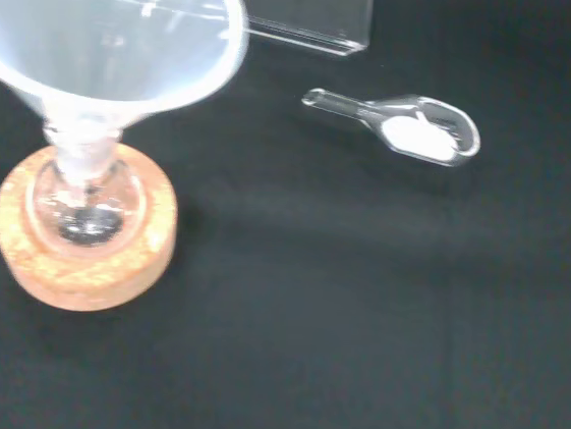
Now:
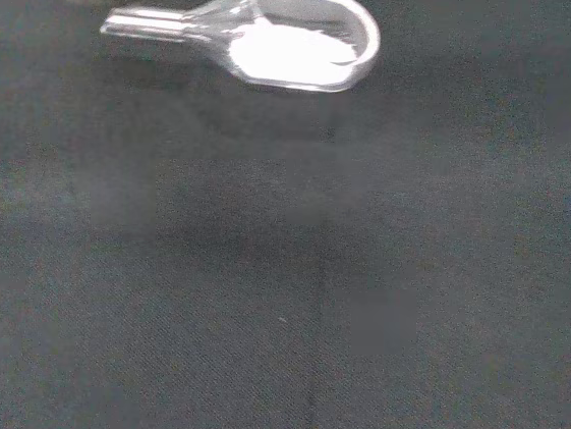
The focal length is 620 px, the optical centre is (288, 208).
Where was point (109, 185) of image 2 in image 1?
[314, 201]
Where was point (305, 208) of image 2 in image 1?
[433, 230]
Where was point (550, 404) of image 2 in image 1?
[567, 349]
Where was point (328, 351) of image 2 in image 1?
[456, 314]
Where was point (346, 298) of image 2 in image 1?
[462, 285]
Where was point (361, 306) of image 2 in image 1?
[470, 291]
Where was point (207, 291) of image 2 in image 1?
[384, 274]
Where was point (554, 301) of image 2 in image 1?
[566, 297]
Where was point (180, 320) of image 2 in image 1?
[372, 289]
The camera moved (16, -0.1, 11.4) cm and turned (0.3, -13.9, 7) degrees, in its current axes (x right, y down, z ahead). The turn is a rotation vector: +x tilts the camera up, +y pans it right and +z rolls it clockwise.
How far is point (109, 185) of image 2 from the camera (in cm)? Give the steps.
In image 1: (314, 201)
Lens distortion: small
With the camera's turn undone = (314, 201) rotated by (-0.3, 13.9, -7) degrees = (468, 191)
Shift in x = 468 − 109 = 359 px
Pixels from centre = 468 − 288 = 180 px
Depth = (focal length × move right − pixels from centre × move ahead) ÷ shift = (620 × 16 − 180 × 11.4) ÷ 359 = (9920 − 2052) ÷ 359 = 7868 ÷ 359 = 21.9 cm
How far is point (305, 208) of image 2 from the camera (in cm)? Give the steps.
In image 1: (433, 230)
Lens distortion: small
With the camera's turn undone = (433, 230) rotated by (-0.3, 13.9, -7) degrees = (606, 206)
Shift in x = 606 − 305 = 301 px
Pixels from centre = 606 − 288 = 318 px
Depth = (focal length × move right − pixels from centre × move ahead) ÷ shift = (620 × 16 − 318 × 11.4) ÷ 301 = (9920 − 3625.2) ÷ 301 = 6294.8 ÷ 301 = 20.9 cm
